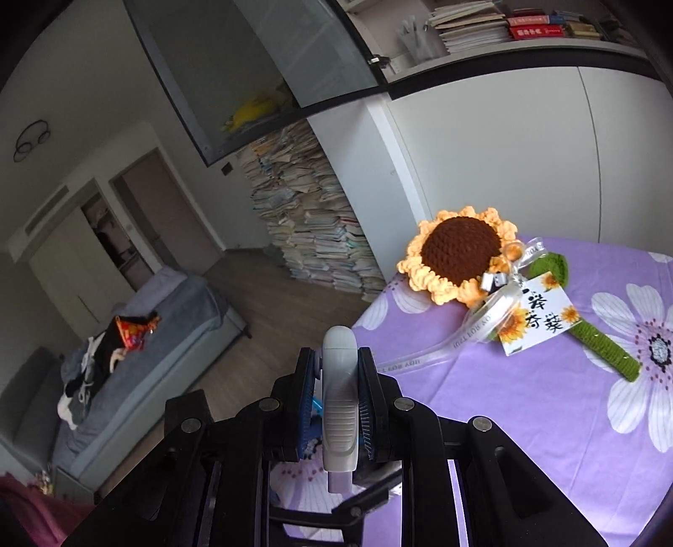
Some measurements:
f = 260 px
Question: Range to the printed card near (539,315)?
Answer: Relative to the camera, the printed card near (539,315) sits at a depth of 23.7cm.

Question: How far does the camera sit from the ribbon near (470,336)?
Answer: Relative to the camera, the ribbon near (470,336) sits at a depth of 27.4cm.

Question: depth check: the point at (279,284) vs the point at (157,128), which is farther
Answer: Comparing the point at (157,128) and the point at (279,284), the more distant object is the point at (157,128).

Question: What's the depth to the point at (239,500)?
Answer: In camera coordinates, the point at (239,500) has a depth of 4.1cm.

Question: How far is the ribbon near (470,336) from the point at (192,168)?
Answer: In the real scene, the ribbon near (470,336) and the point at (192,168) are separated by 349.6cm, point to point.

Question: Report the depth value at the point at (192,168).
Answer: The camera is separated from the point at (192,168) by 269.4cm.

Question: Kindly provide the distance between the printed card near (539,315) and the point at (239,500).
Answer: The straight-line distance between the printed card near (539,315) and the point at (239,500) is 33.0cm.

